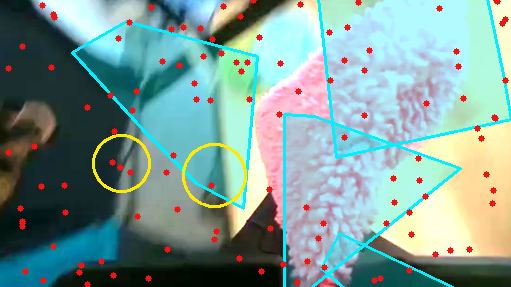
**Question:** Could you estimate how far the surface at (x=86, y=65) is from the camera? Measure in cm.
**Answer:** 81.3

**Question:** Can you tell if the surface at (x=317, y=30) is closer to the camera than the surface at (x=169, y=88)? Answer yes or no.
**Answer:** Yes

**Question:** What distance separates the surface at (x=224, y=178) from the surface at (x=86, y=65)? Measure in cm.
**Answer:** 52.9

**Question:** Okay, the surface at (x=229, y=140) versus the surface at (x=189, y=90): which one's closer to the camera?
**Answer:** surface at (x=229, y=140)

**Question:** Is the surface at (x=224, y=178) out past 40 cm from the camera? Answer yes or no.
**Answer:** Yes

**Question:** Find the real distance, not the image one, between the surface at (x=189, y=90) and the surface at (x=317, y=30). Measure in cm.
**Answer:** 36.4

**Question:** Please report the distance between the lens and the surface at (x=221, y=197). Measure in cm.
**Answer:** 56.6

